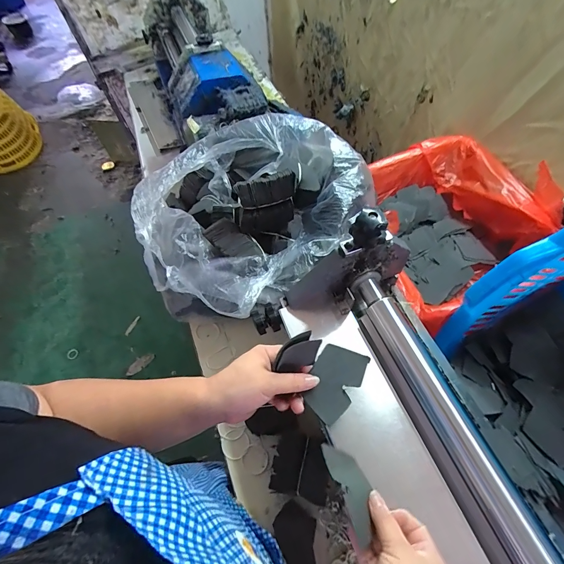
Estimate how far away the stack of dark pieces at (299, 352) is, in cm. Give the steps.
Edges: (272, 368), (321, 341)
True size ≈ 6.3 cm
Size in the image = √((321 − 272)² + (368 − 341)²) = 56 px
Focal length ≈ 310 px
Distance from the camera = focal length × true size ÷ size in the image = 310 × 6.3 ÷ 56 = 34.9 cm
